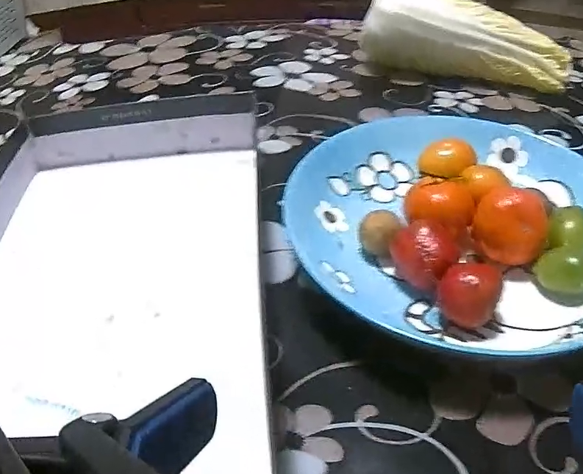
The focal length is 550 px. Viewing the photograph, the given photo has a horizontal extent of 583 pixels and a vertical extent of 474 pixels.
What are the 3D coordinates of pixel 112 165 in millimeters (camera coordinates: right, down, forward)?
(-128, -51, 374)

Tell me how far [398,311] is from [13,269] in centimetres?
21.9

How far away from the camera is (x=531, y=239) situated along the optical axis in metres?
0.260

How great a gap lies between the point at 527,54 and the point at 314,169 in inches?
10.84

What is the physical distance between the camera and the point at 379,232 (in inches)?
10.86

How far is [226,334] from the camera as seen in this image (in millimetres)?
254

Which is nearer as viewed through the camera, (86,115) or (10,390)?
(10,390)

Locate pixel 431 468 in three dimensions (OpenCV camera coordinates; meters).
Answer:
(0.053, 0.092, 0.199)

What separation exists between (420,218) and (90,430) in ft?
0.717

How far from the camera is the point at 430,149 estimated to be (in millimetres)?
323

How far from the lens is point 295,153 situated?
0.382 metres

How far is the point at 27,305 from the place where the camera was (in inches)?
10.72

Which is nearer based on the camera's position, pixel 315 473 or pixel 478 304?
pixel 315 473

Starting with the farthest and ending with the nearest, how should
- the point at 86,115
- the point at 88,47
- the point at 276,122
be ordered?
the point at 88,47, the point at 276,122, the point at 86,115

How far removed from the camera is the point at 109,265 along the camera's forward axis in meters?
0.295

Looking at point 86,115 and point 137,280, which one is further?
point 86,115

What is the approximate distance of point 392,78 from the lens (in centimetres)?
49.1

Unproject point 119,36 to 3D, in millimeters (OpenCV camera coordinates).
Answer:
(-634, -704, 1806)

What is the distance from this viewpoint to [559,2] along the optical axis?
258.8 cm

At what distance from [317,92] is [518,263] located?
0.259m

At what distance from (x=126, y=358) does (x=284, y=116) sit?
0.807ft

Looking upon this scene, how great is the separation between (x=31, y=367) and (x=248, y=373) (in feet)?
0.355

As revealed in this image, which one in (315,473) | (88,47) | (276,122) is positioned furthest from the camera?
(88,47)
